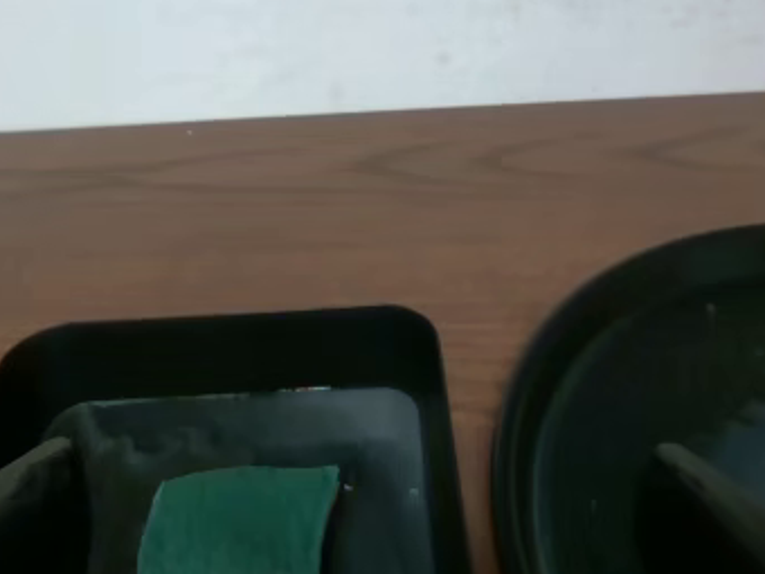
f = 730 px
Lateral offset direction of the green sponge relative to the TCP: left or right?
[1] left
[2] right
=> 1
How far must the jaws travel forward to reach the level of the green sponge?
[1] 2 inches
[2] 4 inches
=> 2
